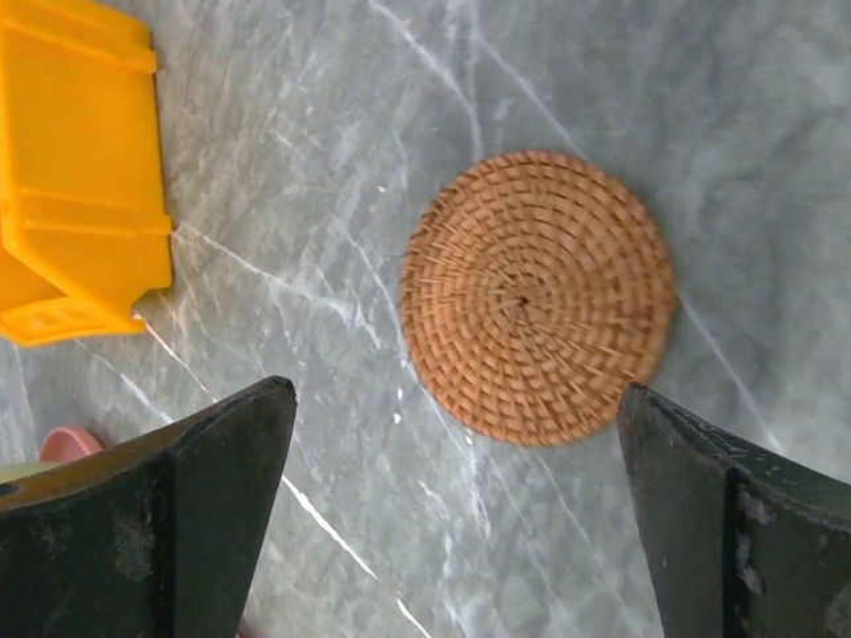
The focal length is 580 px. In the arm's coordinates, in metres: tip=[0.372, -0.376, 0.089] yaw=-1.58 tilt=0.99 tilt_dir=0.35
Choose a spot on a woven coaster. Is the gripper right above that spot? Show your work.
Woven coaster: at (537, 298)
Where the gripper would land: (544, 374)
Offset right in the picture ~ -0.003 m
Offset up in the picture ~ 0.028 m
Picture right, in the arm's axes = (cos(yaw), sin(yaw)) = (cos(-1.58), sin(-1.58)) = (-0.009, -1.000)
Picture up, in the arm's axes = (-sin(yaw), cos(yaw)) = (1.000, -0.009)
Move = offset right * picture right + offset up * picture up = -0.003 * (-0.009, -1.000) + 0.028 * (1.000, -0.009) = (0.028, 0.003) m
Target = tip + move = (0.372, -0.376) + (0.028, 0.003) = (0.400, -0.373) m
Distance to move = sqrt(0.028**2 + 0.003**2) = 0.028 m
Lined up (within 0.02 m)? 0.028 >= 0.02, so no
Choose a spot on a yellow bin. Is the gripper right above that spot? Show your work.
Yellow bin: at (40, 218)
Where the gripper would land: (544, 374)
Offset right in the picture ~ -0.213 m
Offset up in the picture ~ 0.063 m
Picture right, in the arm's axes = (cos(yaw), sin(yaw)) = (cos(-1.58), sin(-1.58)) = (-0.009, -1.000)
Picture up, in the arm's axes = (-sin(yaw), cos(yaw)) = (1.000, -0.009)
Move = offset right * picture right + offset up * picture up = -0.213 * (-0.009, -1.000) + 0.063 * (1.000, -0.009) = (0.065, 0.212) m
Target = tip + move = (0.372, -0.376) + (0.065, 0.212) = (0.437, -0.164) m
Distance to move = sqrt(0.065**2 + 0.212**2) = 0.222 m
Lined up (within 0.02 m)? 0.222 >= 0.02, so no
